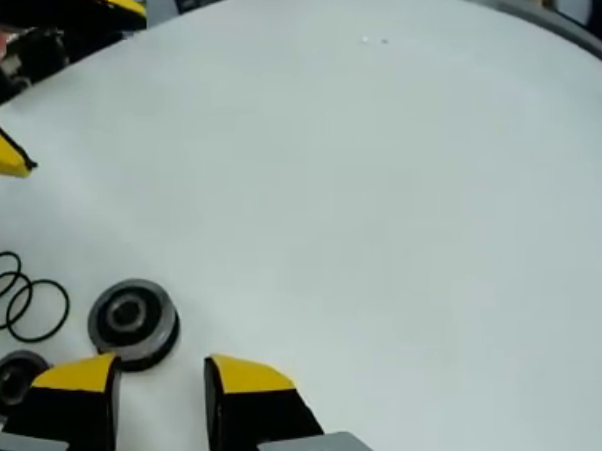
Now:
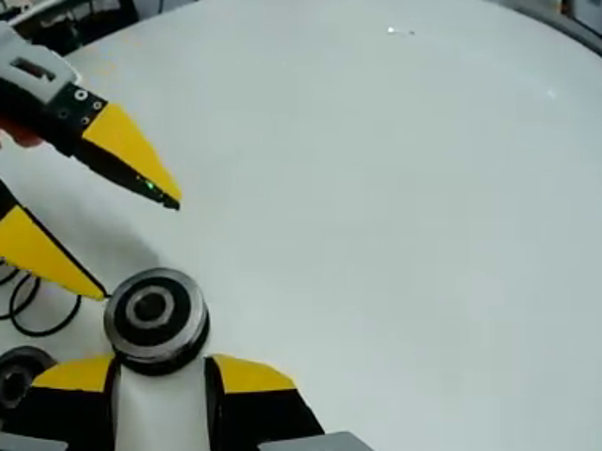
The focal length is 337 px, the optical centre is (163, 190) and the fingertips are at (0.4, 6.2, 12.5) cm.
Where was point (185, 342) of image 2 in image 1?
[158, 342]
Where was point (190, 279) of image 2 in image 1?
[162, 289]
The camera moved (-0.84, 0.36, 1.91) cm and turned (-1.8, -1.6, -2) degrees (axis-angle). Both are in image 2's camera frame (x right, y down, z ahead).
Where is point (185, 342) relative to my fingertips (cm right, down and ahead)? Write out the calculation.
Same point in image 1: (158, 342)
Lens distortion: too large to triangulate
Depth by eye ≈ 11.5 cm
Right of the camera ≈ 0.8 cm
Down from the camera ≈ 5.6 cm
From the fingertips = (right, down, depth) − fingertips = (0.8, 5.6, 11.5) − (0.4, 6.2, 12.5) = (0.4, -0.6, -1.0) cm
Between the fingers? yes
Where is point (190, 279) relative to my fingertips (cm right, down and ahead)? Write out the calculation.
Same point in image 1: (162, 289)
Lens distortion: small
Without the rotation = (162, 289) rotated by (1.8, 1.6, 2) degrees = (168, 278)
Disparity in x = 168 − 190 = -22 px
Pixels from centre = 168 − 163 = 5 px
Depth = (focal length × move right − pixels from centre × move ahead) / disparity = (337 × (-0.84) − 5 × 1.91) / (-22) = (-283.08 − 9.55) / (-22) = -292.63 / (-22) = 13.3 cm
Right of the camera = (x − centre x) × depth / focal length = (190 − 163) × 13.3 / 337 = 1.1 cm
Down from the camera = (y − centre y) × depth / focal length = (279 − 190) × 13.3 / 337 = 3.5 cm
From the fingertips = (right, down, depth) − fingertips = (1.1, 3.5, 13.3) − (0.4, 6.2, 12.5) = (0.7, -2.7, 0.8) cm
Between the fingers? no
